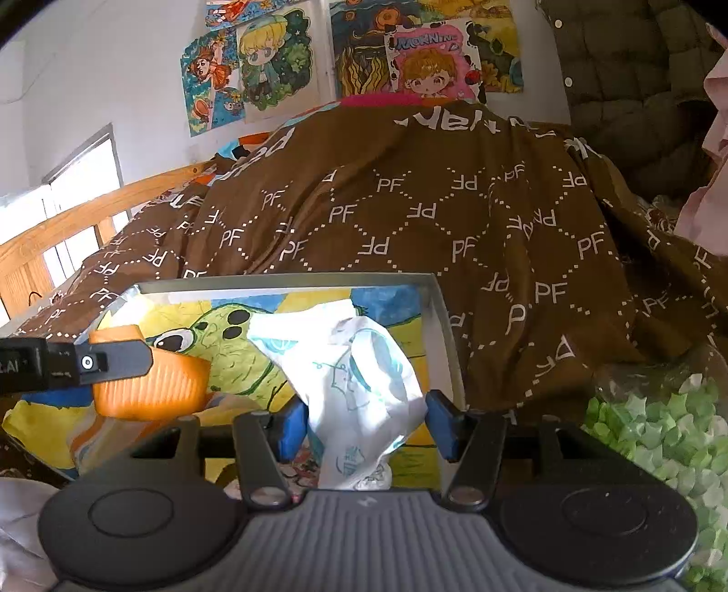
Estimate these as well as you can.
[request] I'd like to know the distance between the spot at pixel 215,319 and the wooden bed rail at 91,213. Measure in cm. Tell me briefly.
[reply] Best guess: 47.8 centimeters.
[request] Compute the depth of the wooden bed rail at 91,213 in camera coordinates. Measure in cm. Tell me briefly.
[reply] 48.1 centimeters, roughly.
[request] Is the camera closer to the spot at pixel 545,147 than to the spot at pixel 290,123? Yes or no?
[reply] yes
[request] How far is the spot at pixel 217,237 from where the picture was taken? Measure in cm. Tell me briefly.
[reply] Close to 41.7 centimeters.
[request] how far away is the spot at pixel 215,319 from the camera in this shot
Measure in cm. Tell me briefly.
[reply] It's roughly 32.0 centimeters from the lens.
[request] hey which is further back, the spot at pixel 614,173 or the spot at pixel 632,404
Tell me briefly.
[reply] The spot at pixel 614,173, I'd say.
